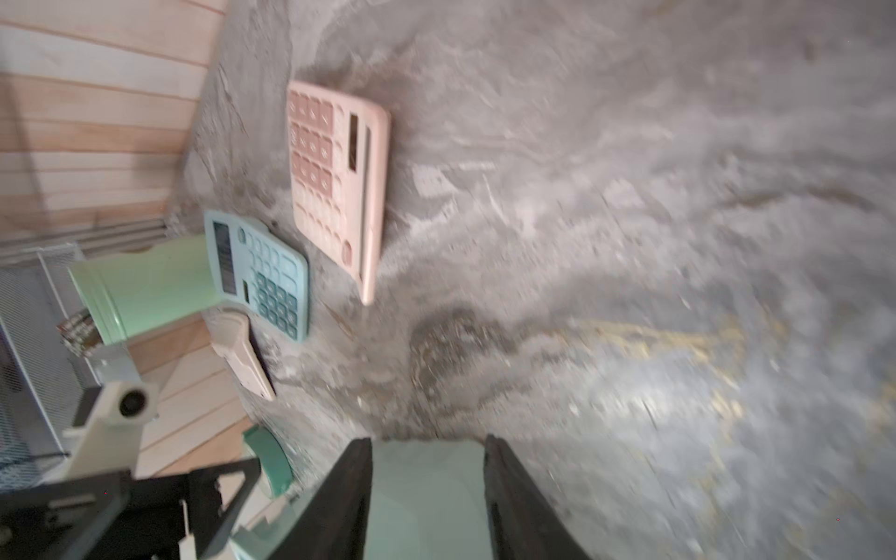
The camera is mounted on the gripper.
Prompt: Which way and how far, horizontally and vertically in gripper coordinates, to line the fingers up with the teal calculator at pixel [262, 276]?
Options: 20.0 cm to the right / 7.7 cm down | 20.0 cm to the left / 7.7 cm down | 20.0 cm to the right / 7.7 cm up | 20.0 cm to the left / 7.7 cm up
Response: 20.0 cm to the left / 7.7 cm down

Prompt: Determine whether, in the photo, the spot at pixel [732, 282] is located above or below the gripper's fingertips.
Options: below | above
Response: above

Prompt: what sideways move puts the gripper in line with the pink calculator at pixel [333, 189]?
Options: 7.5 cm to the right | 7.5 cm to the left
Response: 7.5 cm to the left

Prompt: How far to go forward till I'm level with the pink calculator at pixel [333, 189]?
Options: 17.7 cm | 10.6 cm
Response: 17.7 cm

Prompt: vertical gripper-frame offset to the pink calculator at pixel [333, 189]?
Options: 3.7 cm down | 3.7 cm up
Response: 3.7 cm up

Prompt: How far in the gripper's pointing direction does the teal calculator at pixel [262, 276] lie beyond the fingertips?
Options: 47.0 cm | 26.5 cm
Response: 26.5 cm

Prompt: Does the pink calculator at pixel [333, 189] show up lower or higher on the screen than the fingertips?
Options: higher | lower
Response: higher

